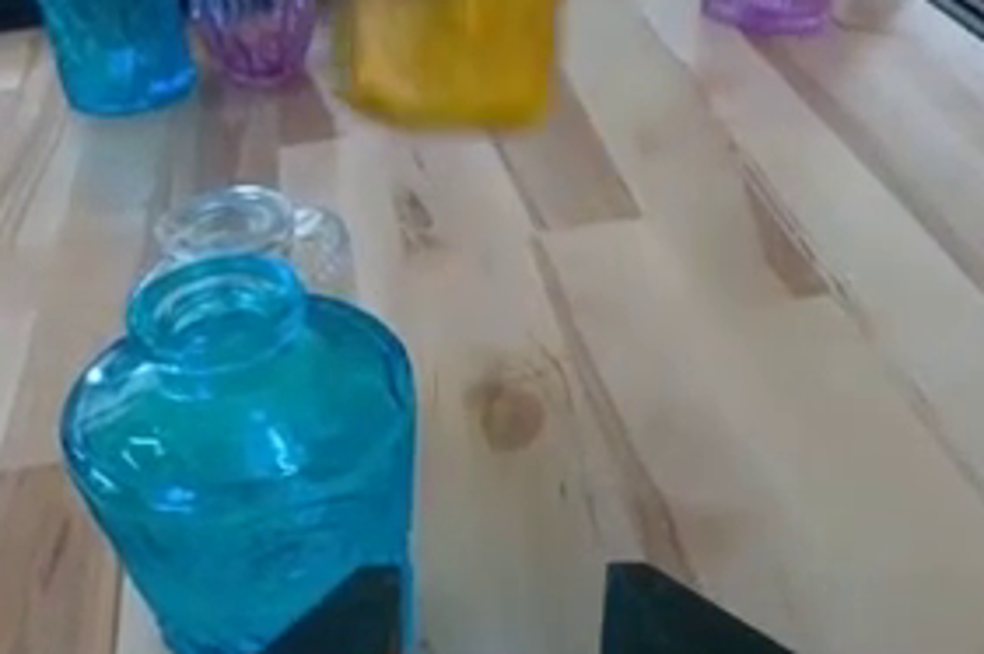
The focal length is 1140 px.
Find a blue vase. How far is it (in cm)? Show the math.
Location: (239, 466)
Edges: (107, 533), (401, 343)
Size in pixels = √((401 - 107)² + (533 - 343)²) = 350 px
Physical size ≈ 6.8 cm
Distance = focal length × physical size / size in pixels = 1140 × 6.8 / 350 = 22.1 cm
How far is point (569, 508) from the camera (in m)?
0.301
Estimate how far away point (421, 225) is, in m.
0.426
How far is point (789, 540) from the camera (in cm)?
28.5
